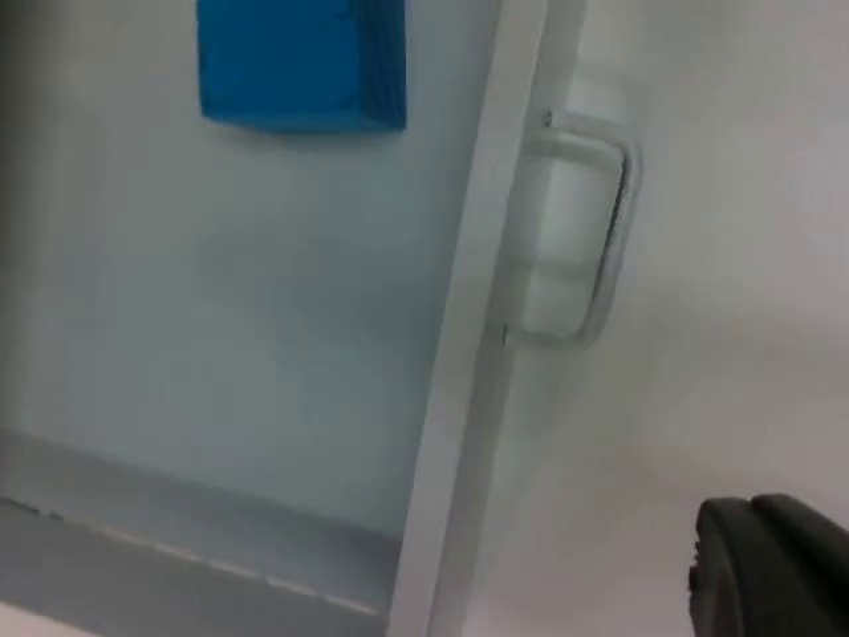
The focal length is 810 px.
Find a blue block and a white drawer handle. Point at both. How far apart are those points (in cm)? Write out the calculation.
Blue block: at (303, 64), depth: about 24.2 cm
White drawer handle: at (617, 236), depth: about 26.3 cm
Difference across the image: about 10.9 cm
Depth difference = 26.3 - 24.2 = 2.1 cm
Straight-line distance = sqrt(difference across the image^2 + depth difference^2) = sqrt(10.9^2 + 2.1^2) = 11.1 cm
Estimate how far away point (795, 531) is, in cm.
10.4
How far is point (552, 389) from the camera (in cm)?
28.1
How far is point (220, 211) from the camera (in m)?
0.323
